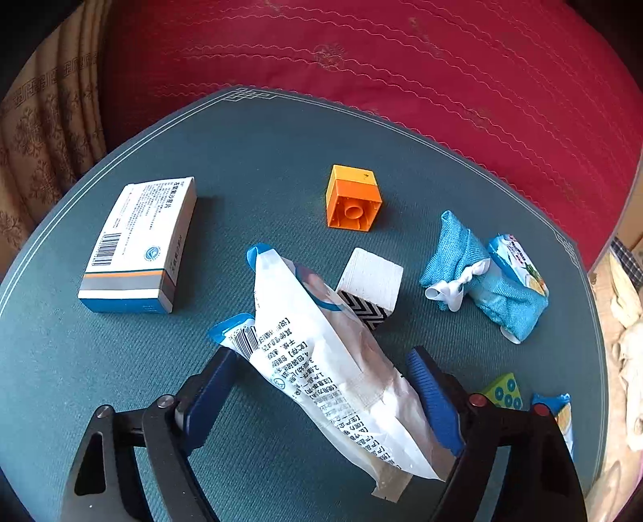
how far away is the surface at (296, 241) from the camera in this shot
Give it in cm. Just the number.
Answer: 16.7
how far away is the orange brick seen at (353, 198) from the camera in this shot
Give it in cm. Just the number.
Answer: 15.7
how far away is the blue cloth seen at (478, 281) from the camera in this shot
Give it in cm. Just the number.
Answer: 14.6
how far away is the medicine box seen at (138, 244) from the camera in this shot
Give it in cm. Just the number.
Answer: 11.8
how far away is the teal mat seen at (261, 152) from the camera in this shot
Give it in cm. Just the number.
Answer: 21.8
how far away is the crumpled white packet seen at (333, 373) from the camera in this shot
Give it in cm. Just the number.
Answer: 8.0
